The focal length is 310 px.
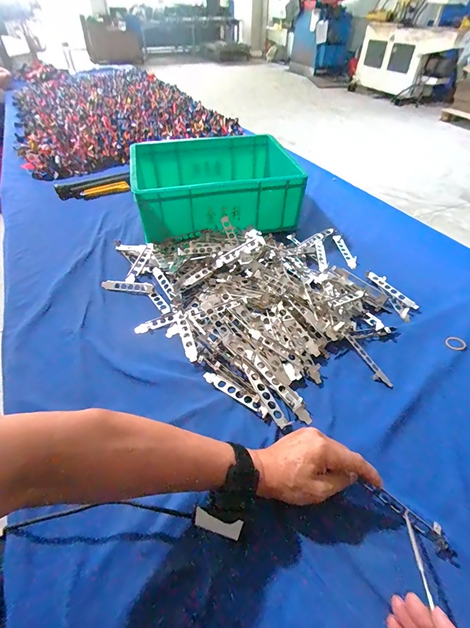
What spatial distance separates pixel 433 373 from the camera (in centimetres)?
50.9

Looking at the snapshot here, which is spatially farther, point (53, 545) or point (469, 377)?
point (469, 377)

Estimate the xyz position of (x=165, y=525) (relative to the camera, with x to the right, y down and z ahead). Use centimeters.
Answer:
(-8.2, 24.7, 36.7)

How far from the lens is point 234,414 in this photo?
465 mm

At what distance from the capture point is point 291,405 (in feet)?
1.475

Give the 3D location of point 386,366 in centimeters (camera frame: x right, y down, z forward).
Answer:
(25.1, 8.7, 51.7)

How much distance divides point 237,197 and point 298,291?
11.34 inches

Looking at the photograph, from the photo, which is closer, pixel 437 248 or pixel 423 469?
pixel 423 469

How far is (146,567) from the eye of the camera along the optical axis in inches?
13.64

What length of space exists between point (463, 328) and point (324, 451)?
0.420 meters

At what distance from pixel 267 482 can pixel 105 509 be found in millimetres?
198

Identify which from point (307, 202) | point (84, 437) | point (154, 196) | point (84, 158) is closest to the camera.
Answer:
point (84, 437)

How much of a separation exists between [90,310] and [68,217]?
0.428 meters

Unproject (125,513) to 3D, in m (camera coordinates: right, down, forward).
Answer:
(-0.130, 0.236, 0.371)

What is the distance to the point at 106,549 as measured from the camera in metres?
0.353

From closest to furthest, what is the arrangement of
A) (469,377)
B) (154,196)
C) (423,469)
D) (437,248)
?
(423,469)
(469,377)
(154,196)
(437,248)

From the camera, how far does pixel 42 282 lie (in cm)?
68.0

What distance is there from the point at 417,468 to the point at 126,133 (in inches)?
58.48

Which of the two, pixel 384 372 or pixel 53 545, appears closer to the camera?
pixel 53 545

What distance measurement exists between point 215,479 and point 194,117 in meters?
1.583

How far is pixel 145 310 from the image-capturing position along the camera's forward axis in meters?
0.613

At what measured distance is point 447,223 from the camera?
2.396 metres

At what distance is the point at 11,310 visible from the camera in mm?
616
